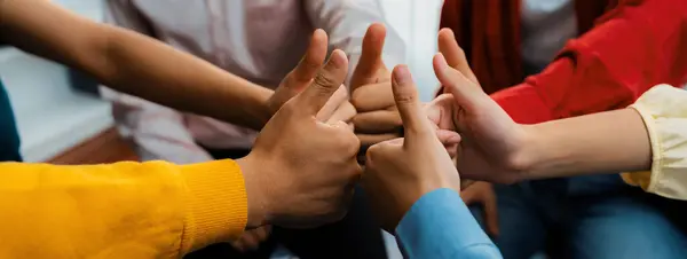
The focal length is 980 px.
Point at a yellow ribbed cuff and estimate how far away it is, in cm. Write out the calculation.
Pixel: (213, 203)
Edge pixels: (206, 245), (221, 161)
Size in the image = sqrt((221 - 206)^2 + (245 - 161)^2) = 85 px
Real size: about 7.3 cm
Distance = focal length * real size / size in the image = 980 * 7.3 / 85 = 84.2 cm
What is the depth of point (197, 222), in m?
0.811
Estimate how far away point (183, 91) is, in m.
1.041
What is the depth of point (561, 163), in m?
0.941
